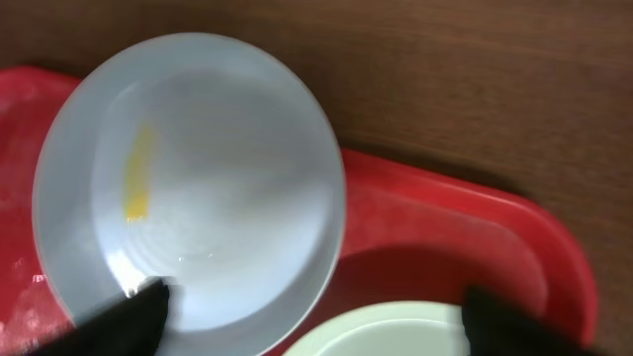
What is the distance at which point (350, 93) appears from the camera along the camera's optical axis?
0.212m

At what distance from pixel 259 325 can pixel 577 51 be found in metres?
0.252

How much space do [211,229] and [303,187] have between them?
0.064 m

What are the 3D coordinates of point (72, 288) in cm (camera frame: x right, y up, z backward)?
(-14.7, -6.8, -19.4)

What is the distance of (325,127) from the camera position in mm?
167

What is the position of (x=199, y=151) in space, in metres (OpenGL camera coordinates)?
(-0.072, 0.016, -0.201)

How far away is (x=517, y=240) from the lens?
0.176 m

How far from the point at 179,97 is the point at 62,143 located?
0.078 metres

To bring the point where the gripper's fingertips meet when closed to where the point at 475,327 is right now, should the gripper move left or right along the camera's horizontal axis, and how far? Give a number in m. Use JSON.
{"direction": "right", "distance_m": 0.041}

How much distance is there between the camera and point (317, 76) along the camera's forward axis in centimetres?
21.6

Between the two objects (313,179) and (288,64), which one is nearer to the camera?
(313,179)

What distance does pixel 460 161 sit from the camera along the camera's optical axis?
0.634 ft

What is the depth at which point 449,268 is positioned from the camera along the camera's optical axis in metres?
0.179

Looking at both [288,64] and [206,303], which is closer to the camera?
[206,303]

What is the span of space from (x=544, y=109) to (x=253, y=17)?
20.4cm

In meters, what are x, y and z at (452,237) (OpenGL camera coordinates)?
(0.079, -0.035, -0.182)

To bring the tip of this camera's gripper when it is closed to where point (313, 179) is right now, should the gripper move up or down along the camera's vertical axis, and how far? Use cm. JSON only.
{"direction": "up", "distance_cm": 3.3}

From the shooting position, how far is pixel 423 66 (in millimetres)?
210

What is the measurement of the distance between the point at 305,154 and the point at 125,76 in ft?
0.397

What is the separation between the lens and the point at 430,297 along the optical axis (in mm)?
178

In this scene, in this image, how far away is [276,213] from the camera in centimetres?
19.0

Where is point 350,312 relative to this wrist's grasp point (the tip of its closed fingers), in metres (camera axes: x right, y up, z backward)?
(0.019, -0.035, -0.070)

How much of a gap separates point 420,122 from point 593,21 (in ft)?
0.407

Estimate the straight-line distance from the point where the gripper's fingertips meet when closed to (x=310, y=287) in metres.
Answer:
0.079

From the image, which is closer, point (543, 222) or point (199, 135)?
point (543, 222)
